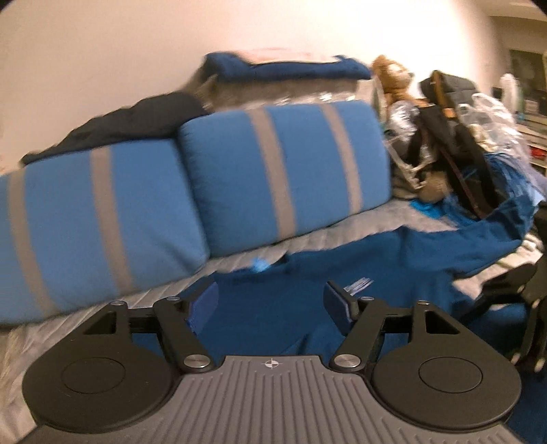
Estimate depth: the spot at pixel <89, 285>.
approximately 406 millimeters
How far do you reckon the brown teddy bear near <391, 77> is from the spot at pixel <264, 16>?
approximately 549 millimeters
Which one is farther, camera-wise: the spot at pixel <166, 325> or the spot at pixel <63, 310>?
the spot at pixel <63, 310>
